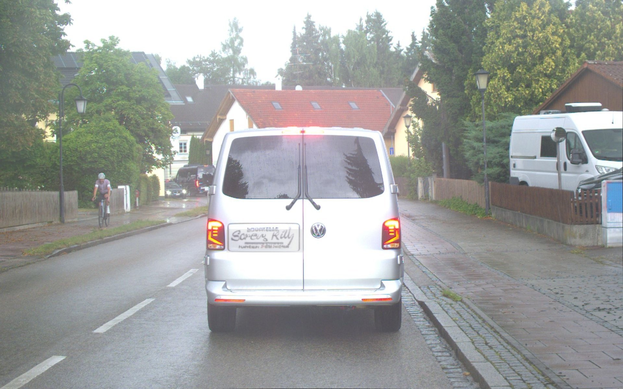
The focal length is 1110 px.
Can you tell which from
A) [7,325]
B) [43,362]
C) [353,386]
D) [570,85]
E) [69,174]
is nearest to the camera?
[353,386]

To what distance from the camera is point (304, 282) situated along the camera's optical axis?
32.1ft

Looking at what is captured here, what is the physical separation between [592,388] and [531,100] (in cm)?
2724

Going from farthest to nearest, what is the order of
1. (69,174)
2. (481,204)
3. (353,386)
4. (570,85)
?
(69,174) → (481,204) → (570,85) → (353,386)

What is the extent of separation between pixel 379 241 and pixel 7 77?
59.9ft

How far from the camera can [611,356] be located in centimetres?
850

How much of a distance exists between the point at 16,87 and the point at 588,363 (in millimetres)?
22545

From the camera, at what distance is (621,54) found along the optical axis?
3351cm

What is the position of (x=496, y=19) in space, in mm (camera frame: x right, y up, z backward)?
(6178, 5625, -36695)

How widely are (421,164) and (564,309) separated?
49861 millimetres

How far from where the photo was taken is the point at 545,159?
91.5ft

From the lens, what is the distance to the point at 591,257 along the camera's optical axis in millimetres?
19238

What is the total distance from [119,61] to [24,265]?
137 ft

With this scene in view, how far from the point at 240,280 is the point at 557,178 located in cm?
1861

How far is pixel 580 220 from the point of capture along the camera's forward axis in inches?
824

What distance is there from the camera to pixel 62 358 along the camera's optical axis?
30.8ft

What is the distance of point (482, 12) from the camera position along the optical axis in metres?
38.3

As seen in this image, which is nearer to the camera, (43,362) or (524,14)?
(43,362)

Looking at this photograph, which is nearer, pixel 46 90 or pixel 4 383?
pixel 4 383

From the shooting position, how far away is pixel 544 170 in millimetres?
27966

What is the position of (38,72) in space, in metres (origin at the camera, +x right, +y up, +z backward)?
(-6.76, 2.94, -27.78)

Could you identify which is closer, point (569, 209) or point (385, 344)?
point (385, 344)

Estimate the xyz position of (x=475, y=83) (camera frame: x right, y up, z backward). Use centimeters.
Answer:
(556, 355, -3717)
